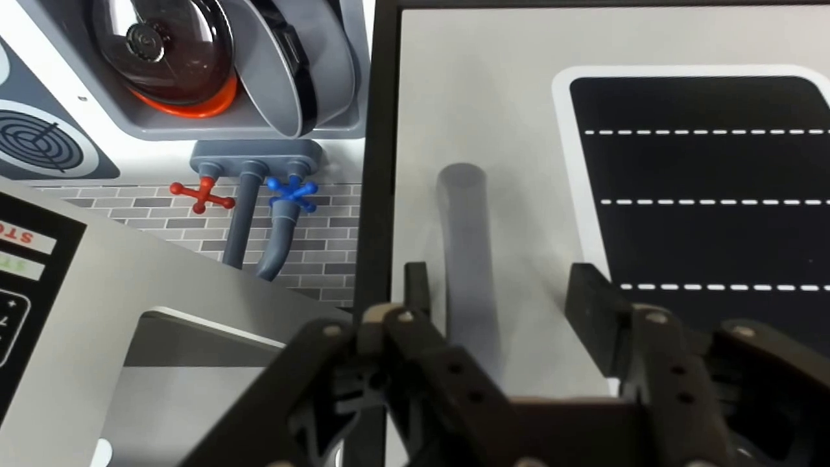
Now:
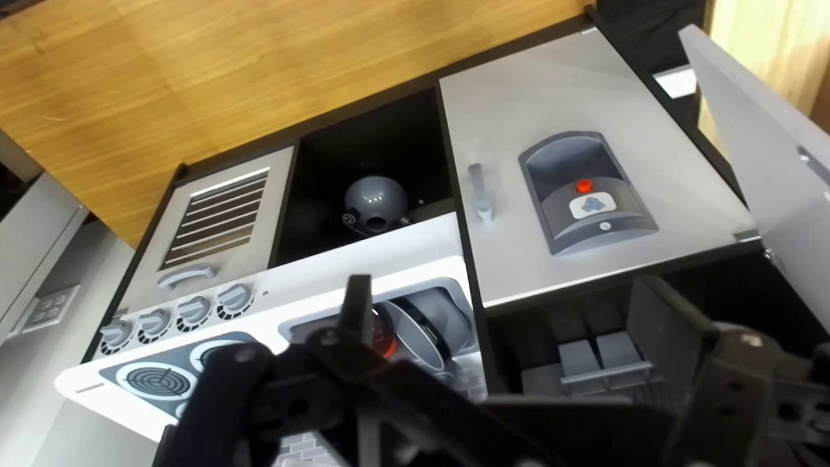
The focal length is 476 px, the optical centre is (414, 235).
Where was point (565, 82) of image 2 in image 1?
out of view
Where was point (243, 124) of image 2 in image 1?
out of view
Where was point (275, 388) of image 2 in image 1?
on the gripper
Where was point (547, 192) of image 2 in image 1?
out of view
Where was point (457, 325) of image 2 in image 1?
[339, 67]
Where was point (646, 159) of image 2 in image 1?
out of view
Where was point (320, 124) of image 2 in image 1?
out of view
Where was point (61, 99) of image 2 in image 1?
out of view
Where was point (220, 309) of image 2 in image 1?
out of view
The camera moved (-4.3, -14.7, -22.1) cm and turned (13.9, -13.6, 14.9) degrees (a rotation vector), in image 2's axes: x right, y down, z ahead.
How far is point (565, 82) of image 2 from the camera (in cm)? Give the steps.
Match in image 1: out of view, so can't triangulate
Estimated depth ~ 72.9 cm
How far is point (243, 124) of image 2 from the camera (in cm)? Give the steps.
Match in image 1: out of view, so can't triangulate
Estimated depth ~ 98.6 cm
